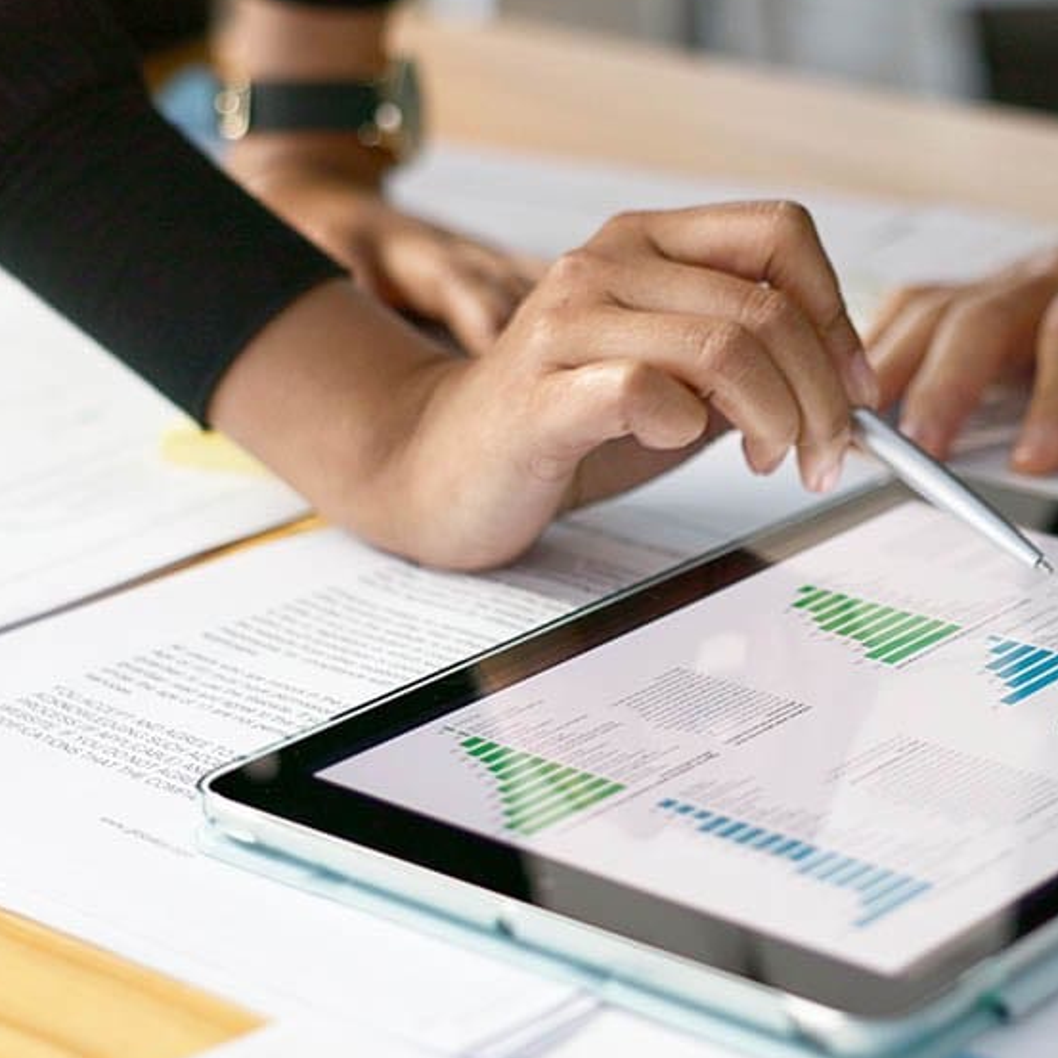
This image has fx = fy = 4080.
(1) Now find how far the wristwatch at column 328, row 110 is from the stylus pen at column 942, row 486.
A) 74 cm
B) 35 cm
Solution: B
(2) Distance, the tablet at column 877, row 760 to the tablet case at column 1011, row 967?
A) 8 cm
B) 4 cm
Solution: A
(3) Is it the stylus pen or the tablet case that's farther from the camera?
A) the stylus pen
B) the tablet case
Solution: A
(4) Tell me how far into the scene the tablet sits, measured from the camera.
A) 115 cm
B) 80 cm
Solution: B
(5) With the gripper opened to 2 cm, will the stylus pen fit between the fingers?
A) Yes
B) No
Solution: A
